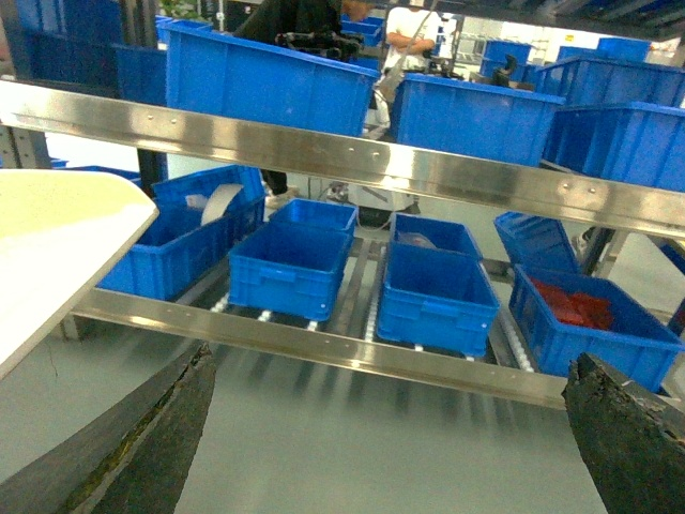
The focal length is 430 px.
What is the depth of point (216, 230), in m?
1.515
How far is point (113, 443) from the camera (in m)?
0.068
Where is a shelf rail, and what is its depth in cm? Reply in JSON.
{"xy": [322, 343], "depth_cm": 118.0}
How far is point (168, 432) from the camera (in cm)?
8.1
